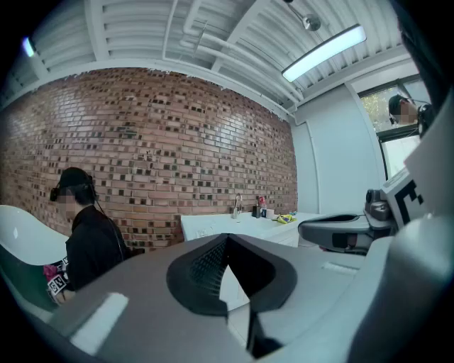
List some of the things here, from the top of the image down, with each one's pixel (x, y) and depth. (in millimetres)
metal faucet: [237, 208], 1092 mm
black knife block: [256, 213], 1101 mm
white cup: [269, 215], 1082 mm
yellow cloth: [284, 219], 887 mm

